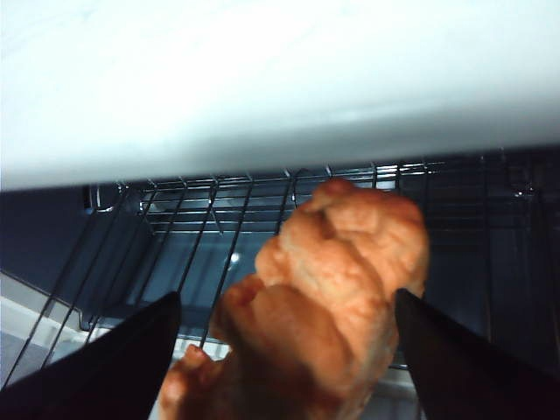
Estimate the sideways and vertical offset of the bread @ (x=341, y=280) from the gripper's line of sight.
right 14mm and up 14mm

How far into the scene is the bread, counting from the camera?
approx. 110mm

